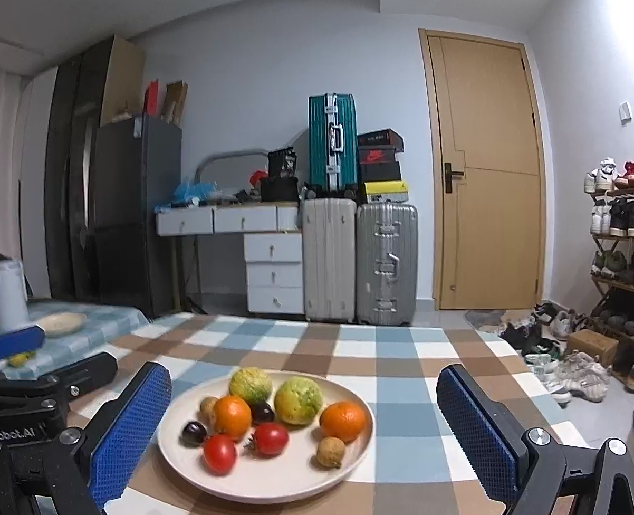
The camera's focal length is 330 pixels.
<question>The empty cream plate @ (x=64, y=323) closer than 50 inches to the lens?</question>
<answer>Yes.</answer>
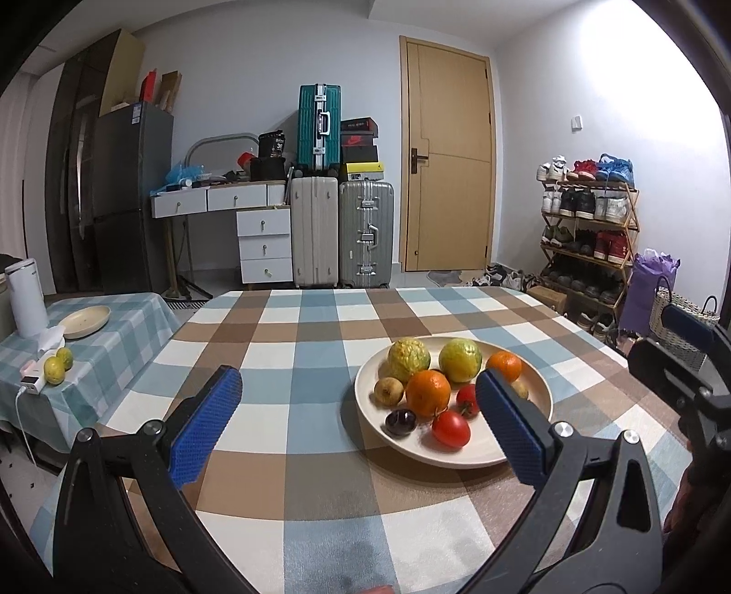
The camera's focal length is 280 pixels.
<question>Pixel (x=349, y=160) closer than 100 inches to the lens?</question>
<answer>Yes.</answer>
